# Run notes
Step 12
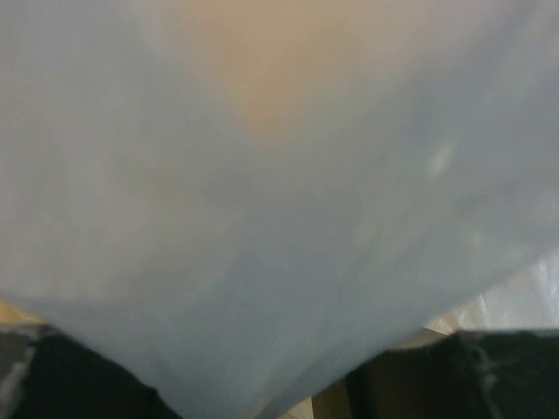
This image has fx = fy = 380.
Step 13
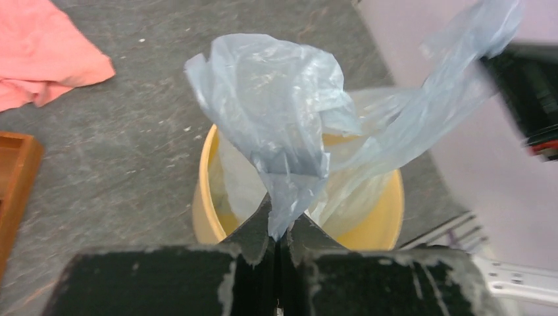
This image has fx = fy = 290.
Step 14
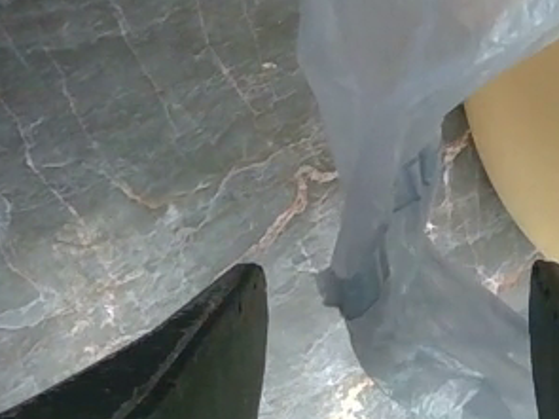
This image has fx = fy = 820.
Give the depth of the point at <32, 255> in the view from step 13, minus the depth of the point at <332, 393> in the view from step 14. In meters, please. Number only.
0.152
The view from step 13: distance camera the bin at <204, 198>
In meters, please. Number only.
0.255
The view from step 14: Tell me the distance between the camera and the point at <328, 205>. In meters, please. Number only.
0.205
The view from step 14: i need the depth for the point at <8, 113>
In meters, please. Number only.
0.159
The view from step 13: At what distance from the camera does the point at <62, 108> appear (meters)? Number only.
0.452
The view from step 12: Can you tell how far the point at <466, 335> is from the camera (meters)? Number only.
0.034
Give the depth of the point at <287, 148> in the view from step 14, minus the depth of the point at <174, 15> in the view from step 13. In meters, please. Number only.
-0.404
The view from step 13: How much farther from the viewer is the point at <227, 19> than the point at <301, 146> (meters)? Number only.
0.558
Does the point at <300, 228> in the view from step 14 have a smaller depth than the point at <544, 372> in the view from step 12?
no
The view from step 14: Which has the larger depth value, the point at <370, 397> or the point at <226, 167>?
point at <370, 397>
